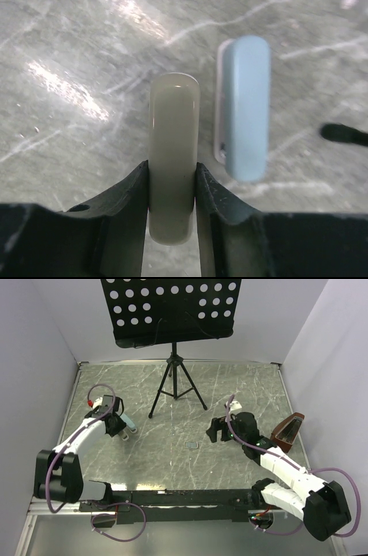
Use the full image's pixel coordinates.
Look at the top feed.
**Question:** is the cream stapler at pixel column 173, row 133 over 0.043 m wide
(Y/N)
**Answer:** N.

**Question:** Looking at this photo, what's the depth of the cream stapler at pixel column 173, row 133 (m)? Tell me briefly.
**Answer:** 0.122 m or so.

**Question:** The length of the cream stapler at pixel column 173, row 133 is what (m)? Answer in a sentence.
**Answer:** My estimate is 0.102 m.

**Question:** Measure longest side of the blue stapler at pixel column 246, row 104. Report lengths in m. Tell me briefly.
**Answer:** Probably 0.103 m.

